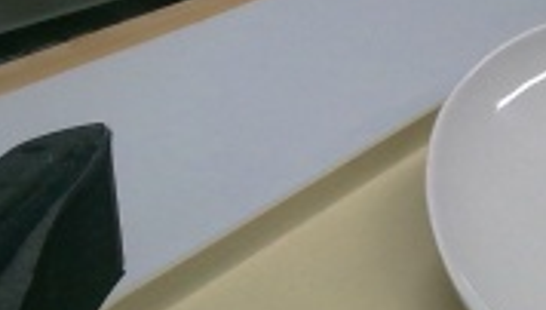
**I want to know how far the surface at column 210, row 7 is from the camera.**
57.8 cm

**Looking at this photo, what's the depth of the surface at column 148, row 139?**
37.3 cm

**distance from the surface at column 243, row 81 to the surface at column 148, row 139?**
7.5 cm

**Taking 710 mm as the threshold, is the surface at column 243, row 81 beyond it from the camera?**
no

